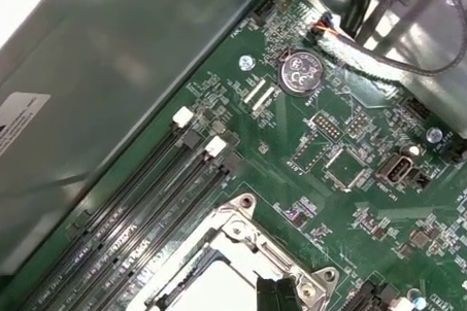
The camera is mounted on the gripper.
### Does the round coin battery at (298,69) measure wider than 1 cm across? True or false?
true

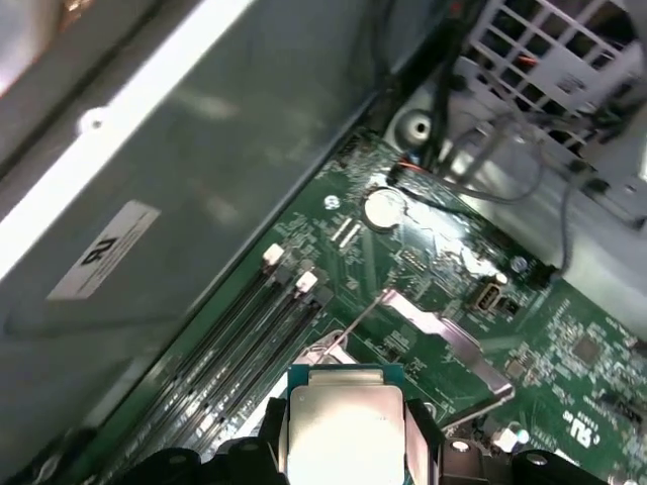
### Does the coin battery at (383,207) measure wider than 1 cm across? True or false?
true

